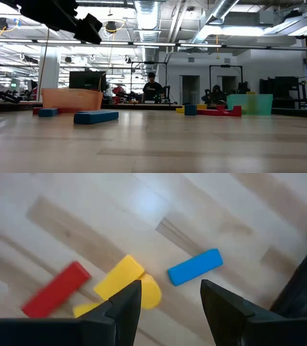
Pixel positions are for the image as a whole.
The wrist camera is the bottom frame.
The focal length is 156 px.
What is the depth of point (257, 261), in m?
0.235
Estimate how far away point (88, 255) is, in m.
0.213
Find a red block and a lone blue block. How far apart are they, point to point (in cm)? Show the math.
Red block: pixel (56, 290), depth ≈ 19.7 cm
Lone blue block: pixel (195, 266), depth ≈ 21.1 cm
Difference in the image plane ≈ 18.3 cm
Depth difference = 21.1 - 19.7 = 1.4 cm
Total distance = sqrt(difference in the image plane^2 + depth difference^2) = sqrt(18.3^2 + 1.4^2) = 18.4 cm
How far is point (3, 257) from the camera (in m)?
0.203
